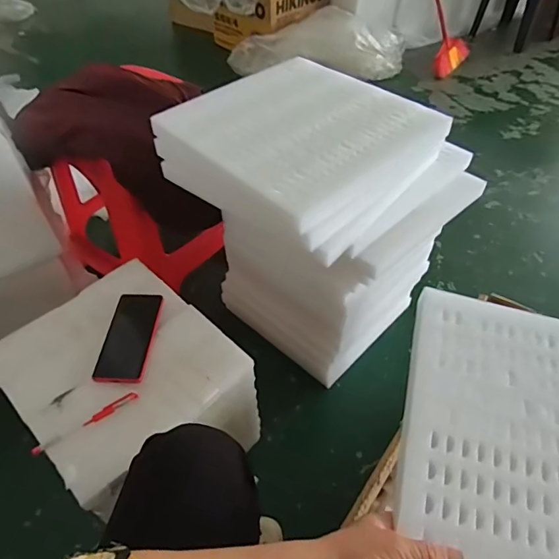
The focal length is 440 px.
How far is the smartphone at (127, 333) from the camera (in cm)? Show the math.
Edges: (141, 294), (115, 382)
True size parallel to the image plane ~ 15.2 cm
Size in the image = sqrt((141 - 115)**2 + (382 - 294)**2) = 92 px
Depth = focal length * true size / size in the image = 440 * 15.2 / 92 = 72.7 cm
